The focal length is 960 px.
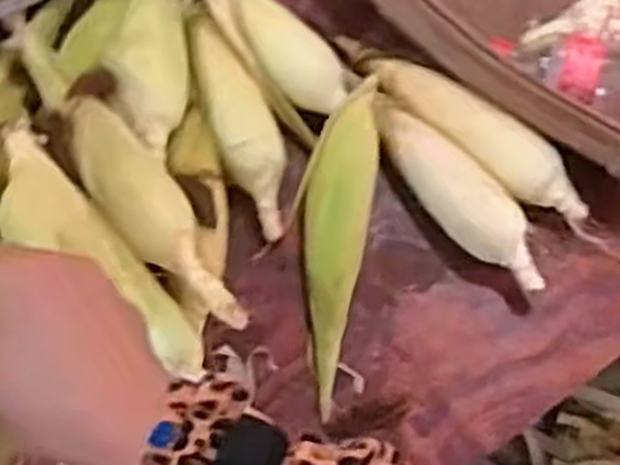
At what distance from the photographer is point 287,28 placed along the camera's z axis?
0.833m

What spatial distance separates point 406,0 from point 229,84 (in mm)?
168

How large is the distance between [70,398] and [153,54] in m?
0.478

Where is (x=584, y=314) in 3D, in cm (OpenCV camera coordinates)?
(23.2, 6.9, 80.0)

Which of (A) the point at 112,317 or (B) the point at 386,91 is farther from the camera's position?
(B) the point at 386,91

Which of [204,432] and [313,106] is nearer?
[204,432]

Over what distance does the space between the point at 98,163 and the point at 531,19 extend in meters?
0.417

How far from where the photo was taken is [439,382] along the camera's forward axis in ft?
2.559

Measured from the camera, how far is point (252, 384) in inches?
30.71

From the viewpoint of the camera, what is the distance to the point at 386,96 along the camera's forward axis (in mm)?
832

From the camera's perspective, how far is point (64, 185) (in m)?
0.675

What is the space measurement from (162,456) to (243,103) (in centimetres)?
51.0

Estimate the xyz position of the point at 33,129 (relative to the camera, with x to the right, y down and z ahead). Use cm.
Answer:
(-20.2, -7.6, 71.7)

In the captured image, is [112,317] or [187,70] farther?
[187,70]

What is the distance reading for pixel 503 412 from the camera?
30.45 inches

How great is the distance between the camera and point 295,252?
795 mm

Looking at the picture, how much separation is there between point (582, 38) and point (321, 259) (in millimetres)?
297

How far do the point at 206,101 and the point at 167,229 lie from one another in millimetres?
149

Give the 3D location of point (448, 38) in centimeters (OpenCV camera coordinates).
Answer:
(11.8, -16.4, 80.6)

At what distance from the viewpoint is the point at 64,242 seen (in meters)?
0.668

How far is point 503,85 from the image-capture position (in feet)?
2.602
